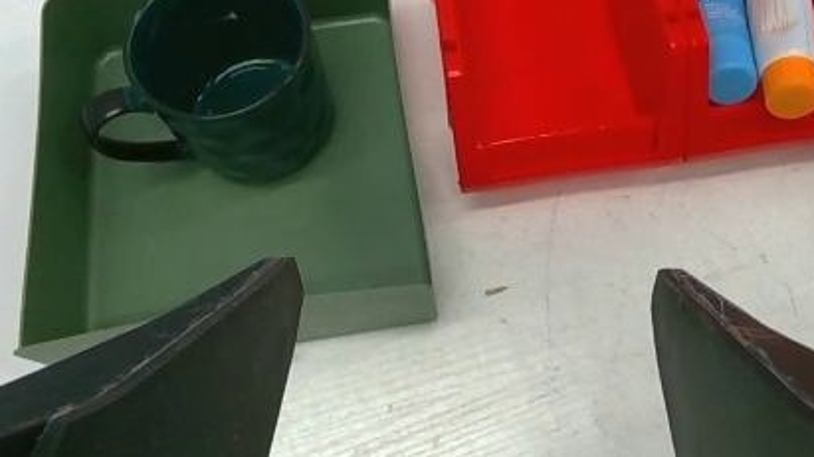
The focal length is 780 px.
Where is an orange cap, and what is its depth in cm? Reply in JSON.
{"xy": [791, 80], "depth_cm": 38.3}
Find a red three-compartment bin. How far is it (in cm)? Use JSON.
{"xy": [575, 46], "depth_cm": 46.2}
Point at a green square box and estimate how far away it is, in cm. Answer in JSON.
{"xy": [127, 238], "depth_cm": 41.6}
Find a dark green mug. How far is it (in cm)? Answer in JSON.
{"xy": [222, 64], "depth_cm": 43.7}
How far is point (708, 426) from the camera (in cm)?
10.7
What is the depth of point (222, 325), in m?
0.110
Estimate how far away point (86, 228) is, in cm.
41.1
